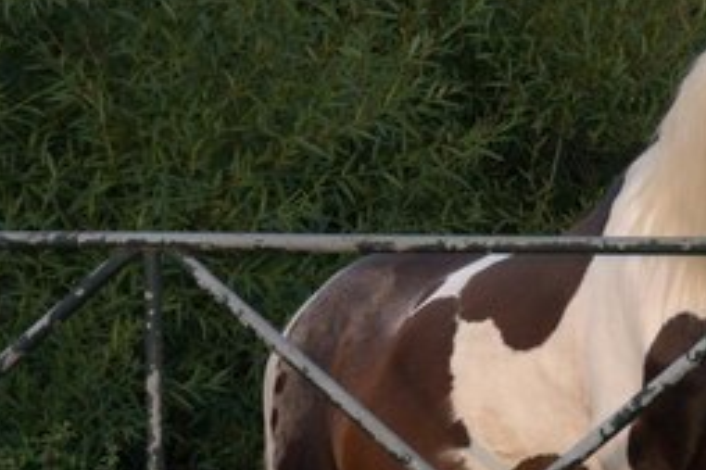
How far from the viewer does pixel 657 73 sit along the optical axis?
81.8ft

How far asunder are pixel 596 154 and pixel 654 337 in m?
8.56

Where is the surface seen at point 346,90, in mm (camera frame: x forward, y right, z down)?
(23390, -23, -473)

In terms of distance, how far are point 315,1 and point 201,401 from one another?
8.26ft

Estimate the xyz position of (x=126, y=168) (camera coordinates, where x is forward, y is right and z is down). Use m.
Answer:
(22.81, -0.72, -0.21)

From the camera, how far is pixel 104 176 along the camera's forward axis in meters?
22.7

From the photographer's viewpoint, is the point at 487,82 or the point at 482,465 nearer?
the point at 482,465

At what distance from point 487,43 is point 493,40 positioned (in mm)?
266

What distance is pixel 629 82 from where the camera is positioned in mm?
24726

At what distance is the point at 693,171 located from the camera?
16.8m

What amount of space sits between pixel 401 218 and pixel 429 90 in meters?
0.46

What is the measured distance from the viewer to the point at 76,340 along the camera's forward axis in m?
21.7

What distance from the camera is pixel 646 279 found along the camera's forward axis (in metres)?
17.0

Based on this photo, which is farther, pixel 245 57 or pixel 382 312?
pixel 245 57

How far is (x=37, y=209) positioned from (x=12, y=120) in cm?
59

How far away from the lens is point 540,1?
25.2 m

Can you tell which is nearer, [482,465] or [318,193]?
[482,465]

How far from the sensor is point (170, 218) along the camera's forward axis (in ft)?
73.7

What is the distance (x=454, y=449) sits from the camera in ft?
61.6

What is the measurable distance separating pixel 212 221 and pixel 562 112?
8.32ft

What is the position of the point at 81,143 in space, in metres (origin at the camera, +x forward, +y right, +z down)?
(22.91, -0.87, -0.29)
